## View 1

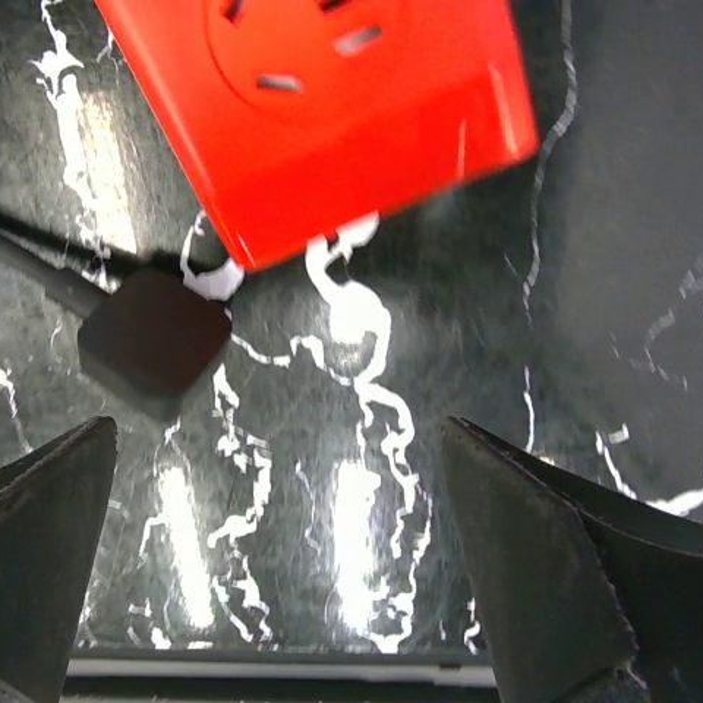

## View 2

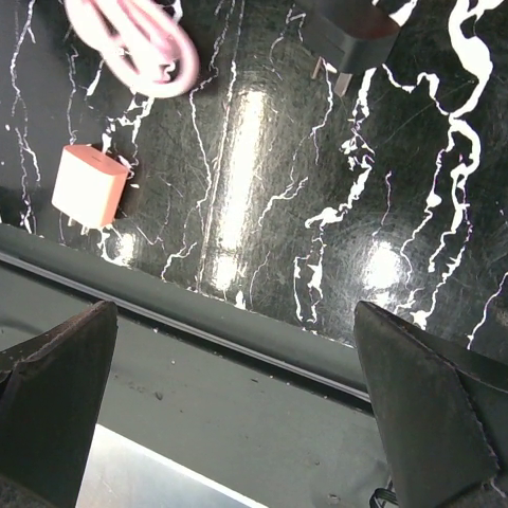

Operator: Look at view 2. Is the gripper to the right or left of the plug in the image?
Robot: Left.
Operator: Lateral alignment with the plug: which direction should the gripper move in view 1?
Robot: Left.
